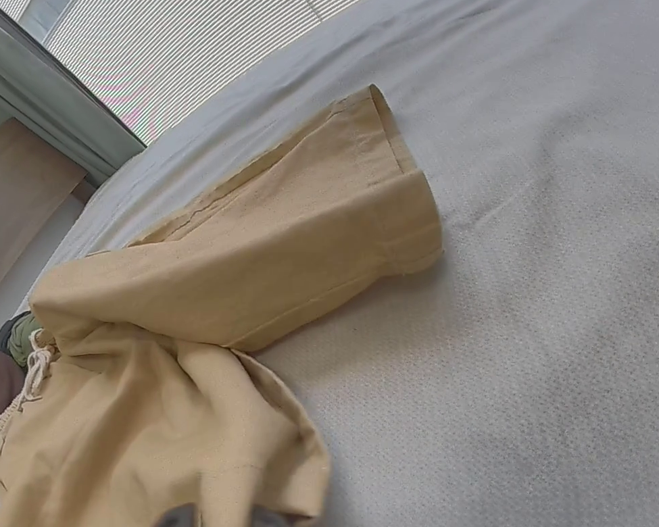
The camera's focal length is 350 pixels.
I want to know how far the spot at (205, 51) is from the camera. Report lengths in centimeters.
106.3 centimeters
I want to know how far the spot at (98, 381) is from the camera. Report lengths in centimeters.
19.9 centimeters
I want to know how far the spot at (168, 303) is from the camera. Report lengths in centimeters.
15.5 centimeters
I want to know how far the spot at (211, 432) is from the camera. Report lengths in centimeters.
12.8 centimeters
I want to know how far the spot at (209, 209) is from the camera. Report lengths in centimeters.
32.3 centimeters
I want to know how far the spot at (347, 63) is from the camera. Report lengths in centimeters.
43.7 centimeters
